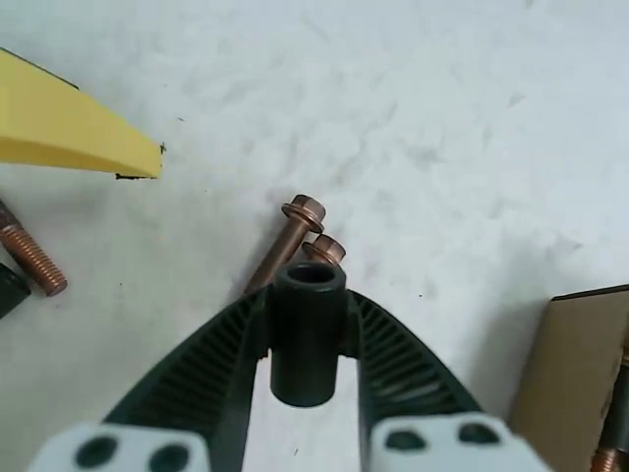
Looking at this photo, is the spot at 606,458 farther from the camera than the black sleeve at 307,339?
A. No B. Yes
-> B
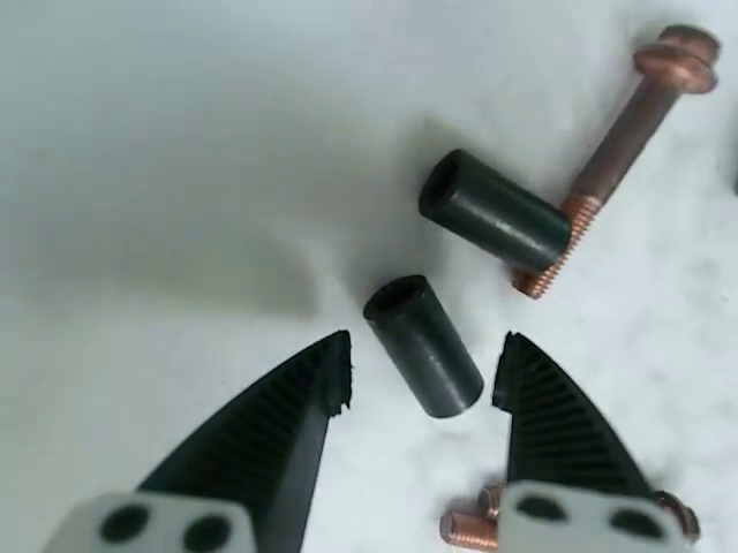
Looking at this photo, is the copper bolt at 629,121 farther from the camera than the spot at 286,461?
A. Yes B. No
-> A
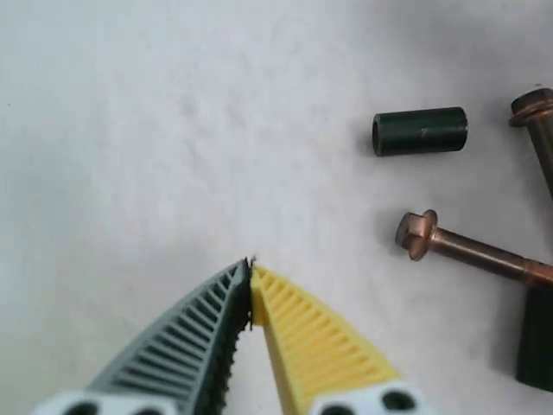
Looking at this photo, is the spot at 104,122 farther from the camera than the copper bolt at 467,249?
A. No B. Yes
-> B
